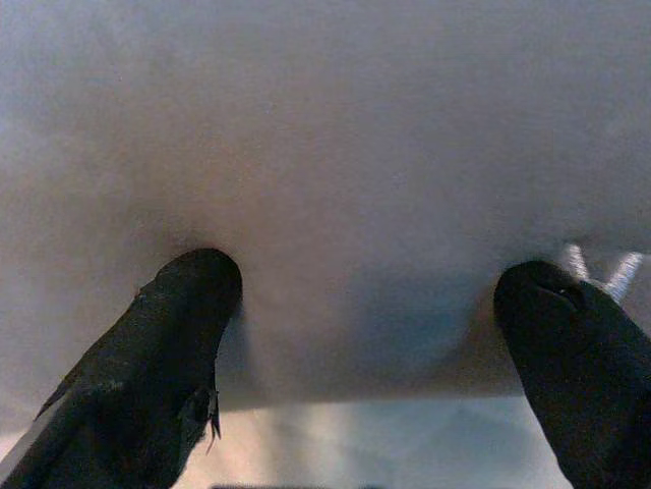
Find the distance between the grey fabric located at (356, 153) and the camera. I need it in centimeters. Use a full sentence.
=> Measured from the camera, the grey fabric located at (356, 153) is 8.3 centimeters away.
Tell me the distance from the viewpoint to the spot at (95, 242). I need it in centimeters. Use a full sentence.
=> Measured from the camera, the spot at (95, 242) is 9.3 centimeters away.
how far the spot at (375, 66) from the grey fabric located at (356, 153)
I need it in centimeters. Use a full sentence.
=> The spot at (375, 66) and the grey fabric located at (356, 153) sit about 1.6 centimeters from each other.
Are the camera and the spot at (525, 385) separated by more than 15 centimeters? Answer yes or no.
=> no
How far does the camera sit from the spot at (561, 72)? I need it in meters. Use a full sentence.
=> The range from the camera to the spot at (561, 72) is 0.075 meters.
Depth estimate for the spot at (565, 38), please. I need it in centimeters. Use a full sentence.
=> From where the picture was taken, the spot at (565, 38) is about 7.2 centimeters away.
